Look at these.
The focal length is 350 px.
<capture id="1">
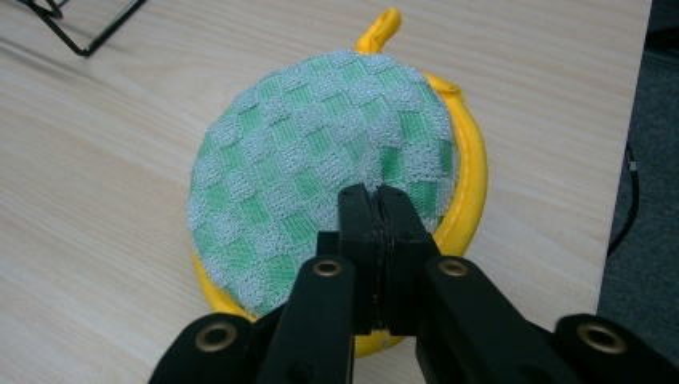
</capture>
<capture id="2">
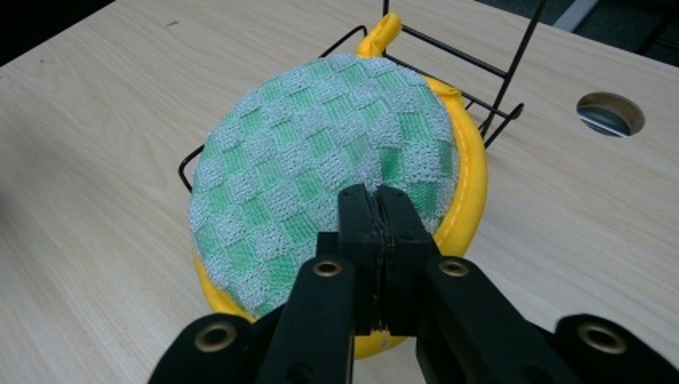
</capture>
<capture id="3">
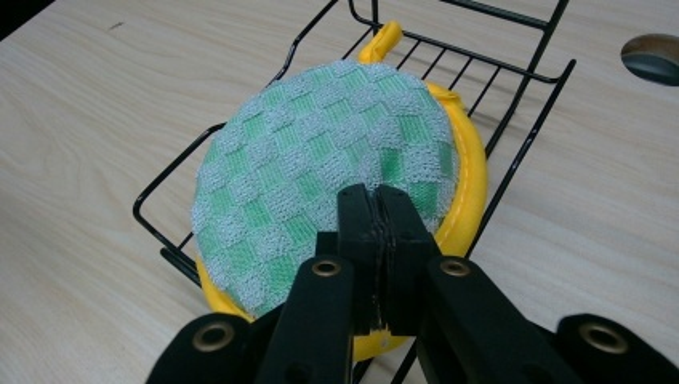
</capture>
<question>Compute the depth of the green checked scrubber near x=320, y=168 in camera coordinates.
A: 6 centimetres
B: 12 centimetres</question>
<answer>B</answer>
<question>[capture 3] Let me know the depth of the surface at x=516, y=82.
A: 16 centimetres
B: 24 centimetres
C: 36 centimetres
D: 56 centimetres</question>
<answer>B</answer>
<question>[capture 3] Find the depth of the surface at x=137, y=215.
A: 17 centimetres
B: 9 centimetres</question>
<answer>A</answer>
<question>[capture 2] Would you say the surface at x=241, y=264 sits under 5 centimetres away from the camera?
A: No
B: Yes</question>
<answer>A</answer>
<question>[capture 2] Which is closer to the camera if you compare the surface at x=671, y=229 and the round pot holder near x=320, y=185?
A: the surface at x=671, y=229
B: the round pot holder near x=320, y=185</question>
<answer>B</answer>
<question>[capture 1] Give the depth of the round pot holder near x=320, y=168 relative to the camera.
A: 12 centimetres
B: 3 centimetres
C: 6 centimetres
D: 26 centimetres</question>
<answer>A</answer>
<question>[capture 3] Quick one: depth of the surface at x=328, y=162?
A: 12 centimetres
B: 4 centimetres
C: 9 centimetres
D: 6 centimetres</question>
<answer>A</answer>
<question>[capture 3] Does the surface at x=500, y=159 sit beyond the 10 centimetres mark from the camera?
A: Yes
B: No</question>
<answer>A</answer>
